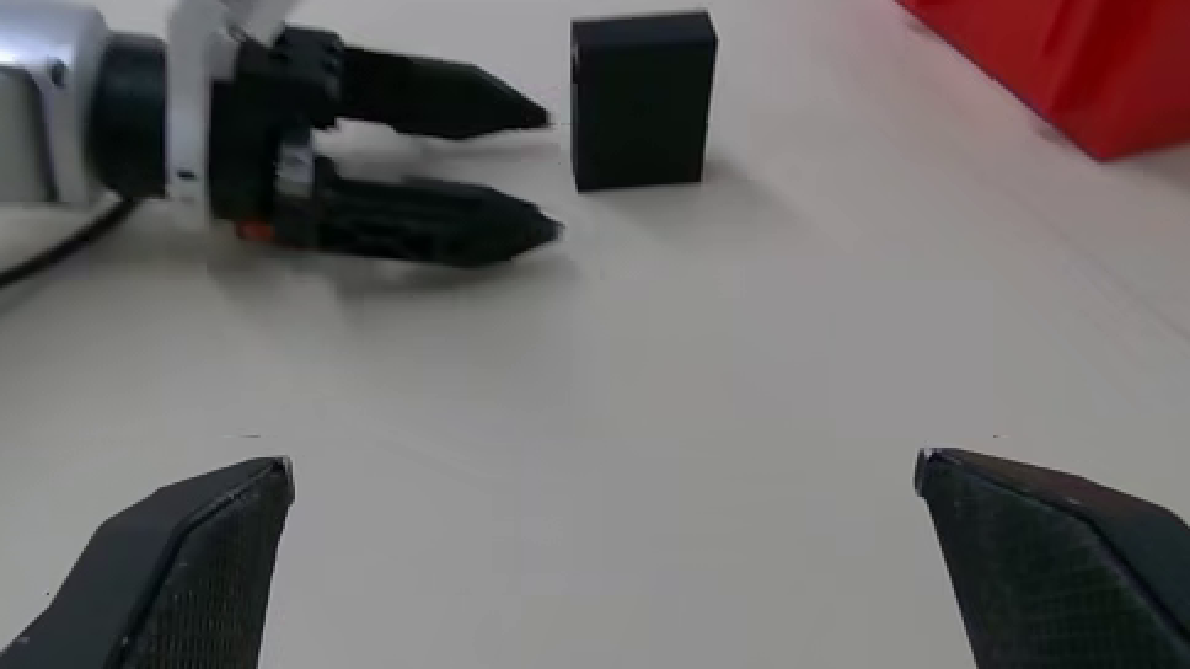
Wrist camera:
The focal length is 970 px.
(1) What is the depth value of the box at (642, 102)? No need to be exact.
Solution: 319 millimeters.
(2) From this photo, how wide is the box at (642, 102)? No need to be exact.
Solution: 46 millimeters.
